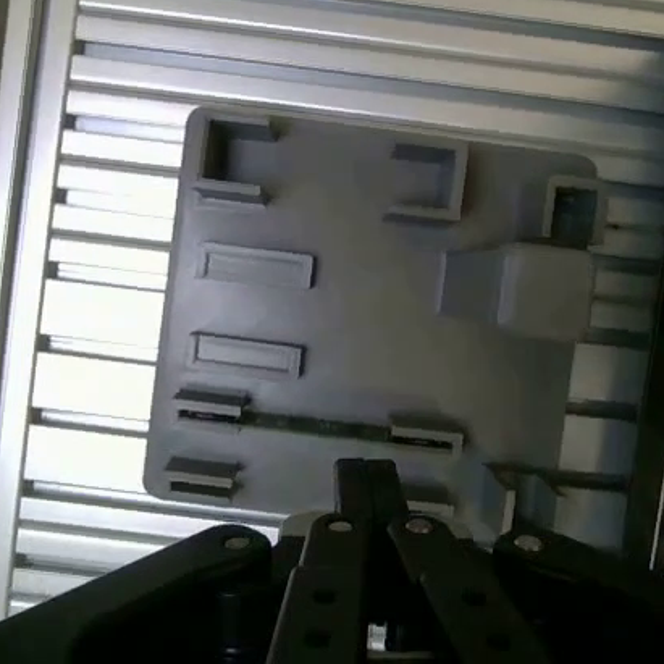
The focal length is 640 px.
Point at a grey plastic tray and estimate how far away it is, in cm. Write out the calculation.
Pixel: (309, 349)
Edge pixels: (167, 300), (573, 350)
Apparent size = √((573 − 167)² + (350 − 300)²) = 409 px
Real size ≈ 21.6 cm
Distance from the camera = focal length × real size ÷ apparent size = 640 × 21.6 ÷ 409 = 33.8 cm
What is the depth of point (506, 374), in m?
0.33
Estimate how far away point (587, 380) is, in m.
0.34
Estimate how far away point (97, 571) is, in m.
0.34
